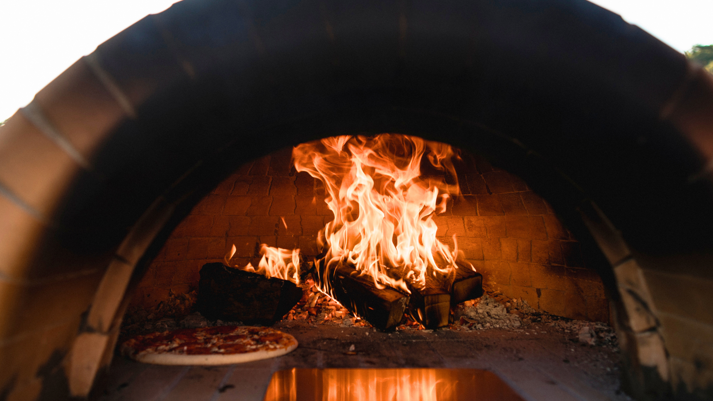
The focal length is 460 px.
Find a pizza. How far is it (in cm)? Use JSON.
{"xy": [208, 345], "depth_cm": 76.6}
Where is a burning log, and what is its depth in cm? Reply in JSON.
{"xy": [243, 295], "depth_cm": 93.7}
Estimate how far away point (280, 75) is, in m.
0.51
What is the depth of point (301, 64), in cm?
50.1
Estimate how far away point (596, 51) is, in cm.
49.0
